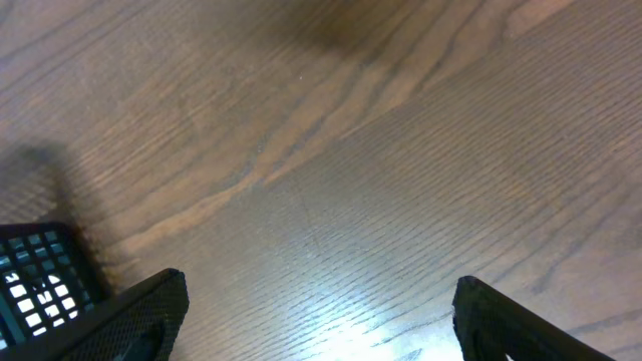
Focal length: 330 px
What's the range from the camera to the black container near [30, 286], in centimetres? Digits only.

24.7

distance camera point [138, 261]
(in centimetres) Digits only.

30.0

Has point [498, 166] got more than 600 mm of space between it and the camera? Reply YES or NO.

NO

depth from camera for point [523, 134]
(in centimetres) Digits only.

24.4

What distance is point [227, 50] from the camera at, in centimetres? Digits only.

27.6

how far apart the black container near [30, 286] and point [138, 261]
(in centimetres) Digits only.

7.6

